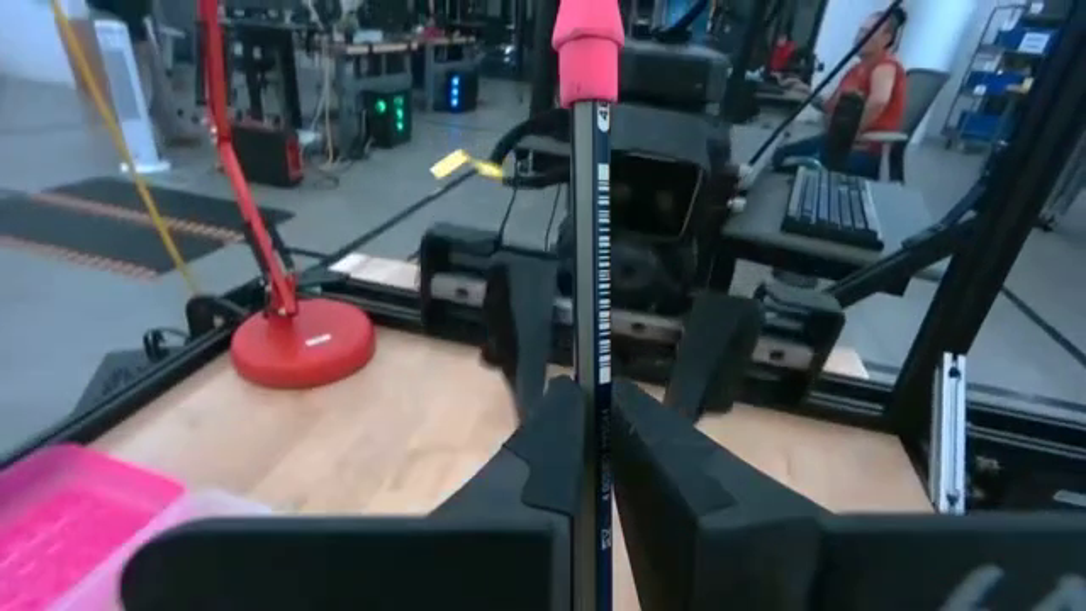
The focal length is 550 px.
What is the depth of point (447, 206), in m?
3.627
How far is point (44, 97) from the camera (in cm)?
444.4
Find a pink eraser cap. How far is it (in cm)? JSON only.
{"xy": [589, 39], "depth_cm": 9.8}
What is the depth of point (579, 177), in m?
0.102
